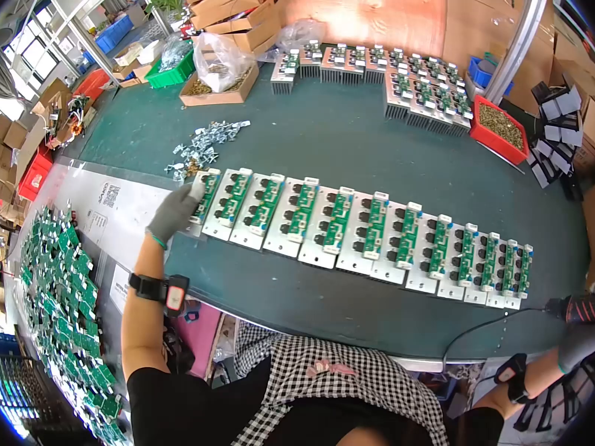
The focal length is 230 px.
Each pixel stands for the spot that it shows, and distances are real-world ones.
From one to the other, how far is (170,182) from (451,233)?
0.60 meters

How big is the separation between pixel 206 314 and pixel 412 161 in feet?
2.75

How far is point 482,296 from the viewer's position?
291 mm

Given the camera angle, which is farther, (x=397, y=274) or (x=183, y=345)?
(x=183, y=345)

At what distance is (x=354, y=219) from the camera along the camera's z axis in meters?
0.36

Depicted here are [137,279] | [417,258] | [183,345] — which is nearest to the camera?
[137,279]

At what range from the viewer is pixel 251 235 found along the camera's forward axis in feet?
1.23

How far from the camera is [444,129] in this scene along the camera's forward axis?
430 mm

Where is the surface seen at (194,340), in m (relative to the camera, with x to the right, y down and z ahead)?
(-0.407, 0.474, 0.761)

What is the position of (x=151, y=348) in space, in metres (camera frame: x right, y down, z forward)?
(-0.224, 0.198, 0.262)

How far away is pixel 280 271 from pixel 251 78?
502 mm

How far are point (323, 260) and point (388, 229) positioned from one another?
0.12 meters

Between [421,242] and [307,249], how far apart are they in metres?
0.19

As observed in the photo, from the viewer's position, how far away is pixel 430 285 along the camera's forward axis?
1.042 ft

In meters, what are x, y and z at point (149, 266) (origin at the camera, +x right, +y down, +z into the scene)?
(-0.224, 0.069, 0.293)

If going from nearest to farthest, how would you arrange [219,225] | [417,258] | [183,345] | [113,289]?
1. [417,258]
2. [219,225]
3. [113,289]
4. [183,345]

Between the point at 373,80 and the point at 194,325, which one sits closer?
the point at 373,80

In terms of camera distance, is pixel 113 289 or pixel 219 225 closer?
pixel 219 225

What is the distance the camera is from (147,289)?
0.918ft

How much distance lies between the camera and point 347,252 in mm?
350

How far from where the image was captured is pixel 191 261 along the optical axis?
424 mm

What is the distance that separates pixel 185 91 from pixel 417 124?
66.6 centimetres

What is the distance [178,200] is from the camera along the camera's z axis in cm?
35.8
